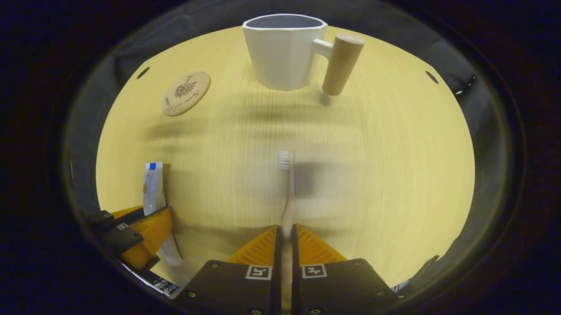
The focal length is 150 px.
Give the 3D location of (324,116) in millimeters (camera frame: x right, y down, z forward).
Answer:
(51, -55, 160)

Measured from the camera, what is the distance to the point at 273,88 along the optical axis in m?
0.166

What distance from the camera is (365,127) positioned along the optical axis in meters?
0.155

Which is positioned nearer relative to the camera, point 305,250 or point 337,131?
point 305,250

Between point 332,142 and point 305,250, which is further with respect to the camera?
point 332,142

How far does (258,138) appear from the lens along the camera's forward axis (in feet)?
0.523

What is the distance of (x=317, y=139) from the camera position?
0.156 m

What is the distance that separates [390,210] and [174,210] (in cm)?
28.4

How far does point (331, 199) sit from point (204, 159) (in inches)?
6.03

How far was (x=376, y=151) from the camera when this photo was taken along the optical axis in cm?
14.9

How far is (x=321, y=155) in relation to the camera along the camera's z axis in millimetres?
152

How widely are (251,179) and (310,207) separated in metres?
0.071

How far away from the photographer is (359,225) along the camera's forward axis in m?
0.135

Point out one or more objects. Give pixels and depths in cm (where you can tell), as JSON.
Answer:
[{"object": "tube", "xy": [152, 187]}, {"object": "wooden handle", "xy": [340, 62], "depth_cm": 8.7}, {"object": "pale toothbrush", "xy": [289, 209], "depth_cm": 14.3}, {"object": "white cup", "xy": [283, 51]}, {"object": "coaster", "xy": [186, 92], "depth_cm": 17.3}]

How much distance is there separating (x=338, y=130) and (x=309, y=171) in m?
0.063

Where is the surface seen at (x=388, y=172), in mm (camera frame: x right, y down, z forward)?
(132, 20, 144)

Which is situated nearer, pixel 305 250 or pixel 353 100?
pixel 305 250

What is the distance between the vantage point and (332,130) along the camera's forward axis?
0.156m
